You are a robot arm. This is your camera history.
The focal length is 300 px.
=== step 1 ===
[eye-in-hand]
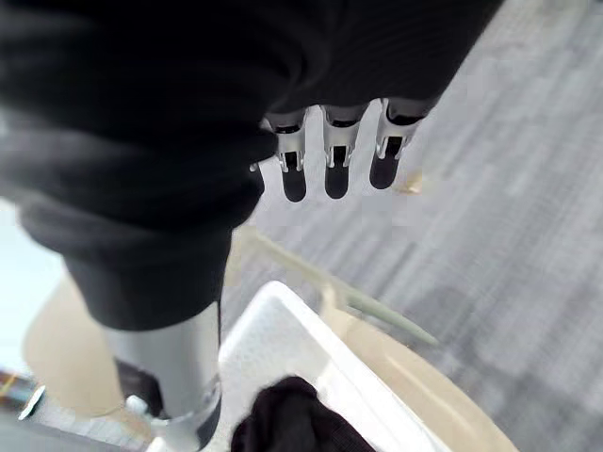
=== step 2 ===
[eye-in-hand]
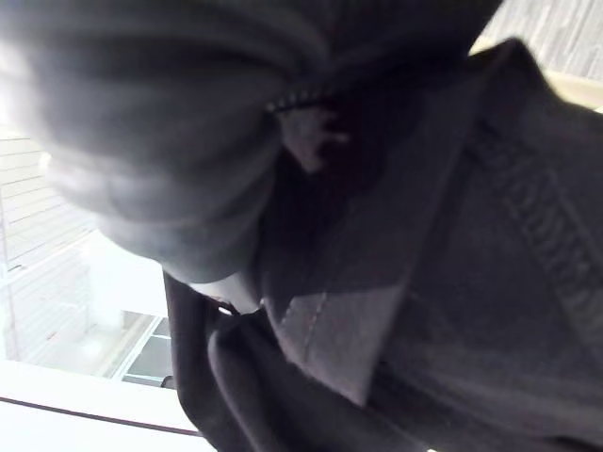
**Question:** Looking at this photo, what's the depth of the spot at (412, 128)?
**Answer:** 2.6 inches

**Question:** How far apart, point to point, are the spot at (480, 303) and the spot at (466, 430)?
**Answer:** 1.3 inches

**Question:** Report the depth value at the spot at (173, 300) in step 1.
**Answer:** 2.8 inches

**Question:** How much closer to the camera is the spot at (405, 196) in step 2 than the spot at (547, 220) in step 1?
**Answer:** 21.6 inches

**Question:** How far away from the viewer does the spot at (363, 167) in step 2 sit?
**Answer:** 2.7 inches

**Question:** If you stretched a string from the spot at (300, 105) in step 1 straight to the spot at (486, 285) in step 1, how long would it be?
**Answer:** 27.2 inches

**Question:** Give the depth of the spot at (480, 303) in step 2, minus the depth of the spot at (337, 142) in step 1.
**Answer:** -3.8 inches

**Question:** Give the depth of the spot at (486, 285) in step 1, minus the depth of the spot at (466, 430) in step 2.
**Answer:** 21.8 inches

